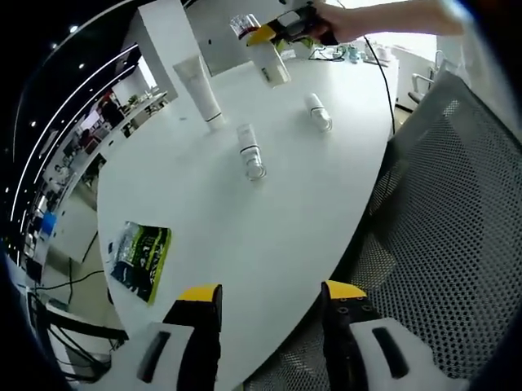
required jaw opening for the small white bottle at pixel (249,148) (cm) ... 2.8
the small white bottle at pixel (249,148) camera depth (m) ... 0.237
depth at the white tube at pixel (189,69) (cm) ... 23.6
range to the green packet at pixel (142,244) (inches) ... 8.4
